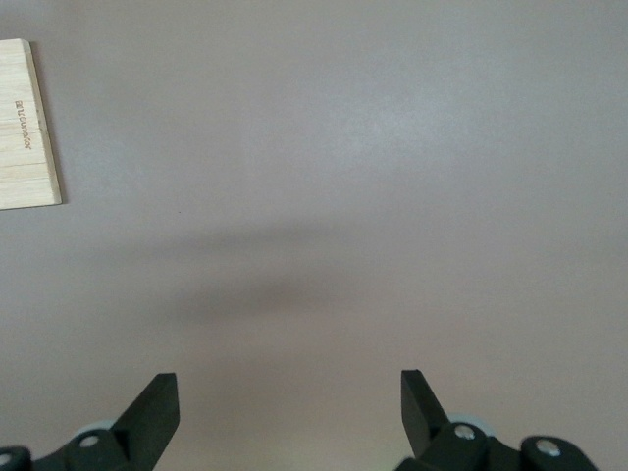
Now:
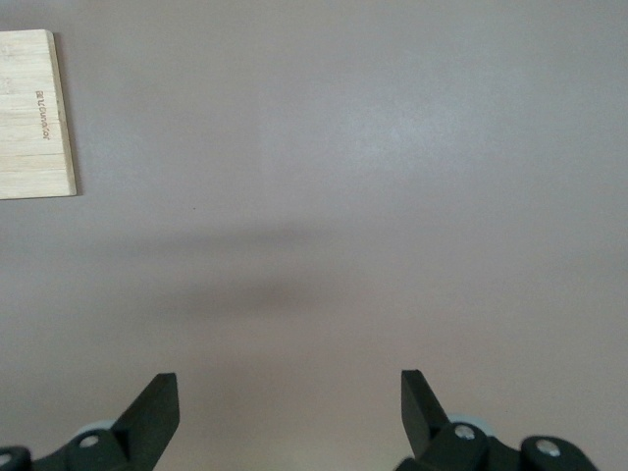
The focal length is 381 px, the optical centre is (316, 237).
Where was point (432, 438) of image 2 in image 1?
on the gripper
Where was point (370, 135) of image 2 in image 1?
[352, 131]
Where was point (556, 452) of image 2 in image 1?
on the gripper
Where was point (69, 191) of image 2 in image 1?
[54, 200]
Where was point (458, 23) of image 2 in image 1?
[436, 13]
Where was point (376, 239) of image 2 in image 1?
[363, 236]
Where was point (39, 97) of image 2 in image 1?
[19, 107]
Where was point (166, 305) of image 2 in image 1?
[156, 310]
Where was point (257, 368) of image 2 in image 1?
[250, 369]
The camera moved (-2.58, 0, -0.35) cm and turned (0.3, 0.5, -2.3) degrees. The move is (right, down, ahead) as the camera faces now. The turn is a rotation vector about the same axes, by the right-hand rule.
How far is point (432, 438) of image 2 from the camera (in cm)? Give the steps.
In image 1: it moves with the camera, so can't triangulate
Estimated depth ≈ 11.4 cm
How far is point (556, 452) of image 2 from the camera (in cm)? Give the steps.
In image 1: it moves with the camera, so can't triangulate
Estimated depth ≈ 9.2 cm
